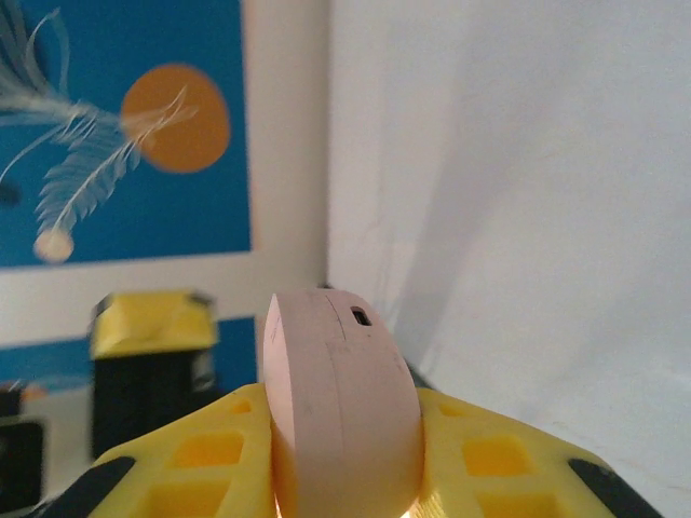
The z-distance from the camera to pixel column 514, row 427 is 7.3 centimeters.
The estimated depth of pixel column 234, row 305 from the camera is 78.5 centimeters.
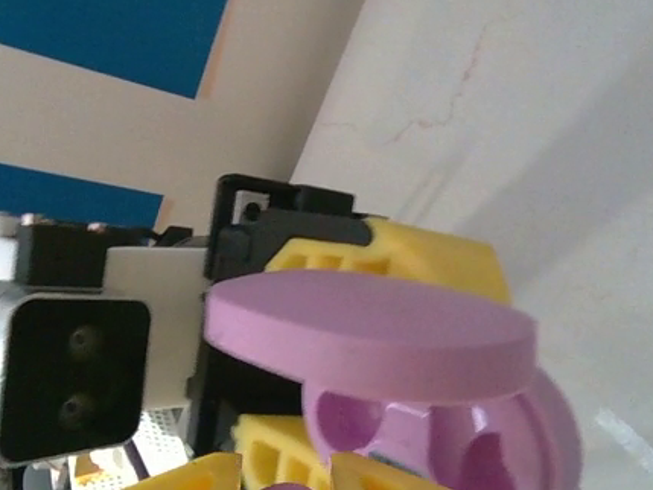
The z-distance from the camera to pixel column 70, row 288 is 15.0 centimeters.
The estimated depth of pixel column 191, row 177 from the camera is 73.2 centimeters.
